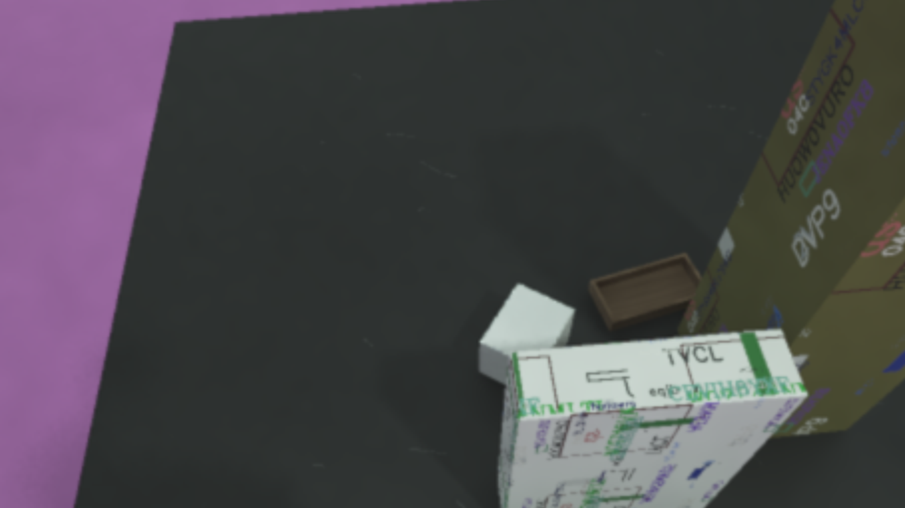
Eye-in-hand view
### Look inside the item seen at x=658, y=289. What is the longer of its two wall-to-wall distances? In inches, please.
2.4

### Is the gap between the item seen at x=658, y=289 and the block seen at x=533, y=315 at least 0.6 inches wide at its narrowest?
Yes.

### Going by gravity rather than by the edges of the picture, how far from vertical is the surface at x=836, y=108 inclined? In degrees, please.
0

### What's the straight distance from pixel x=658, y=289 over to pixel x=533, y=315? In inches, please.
3.8

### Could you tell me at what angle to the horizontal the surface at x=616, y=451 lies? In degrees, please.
90

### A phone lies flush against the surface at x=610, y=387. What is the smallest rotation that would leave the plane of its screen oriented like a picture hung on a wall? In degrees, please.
90

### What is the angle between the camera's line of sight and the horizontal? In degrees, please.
53

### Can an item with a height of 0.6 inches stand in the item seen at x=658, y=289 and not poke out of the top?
No.

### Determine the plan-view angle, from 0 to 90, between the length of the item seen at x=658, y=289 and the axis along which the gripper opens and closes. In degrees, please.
18

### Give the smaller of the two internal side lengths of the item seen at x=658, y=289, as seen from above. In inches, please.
1.1

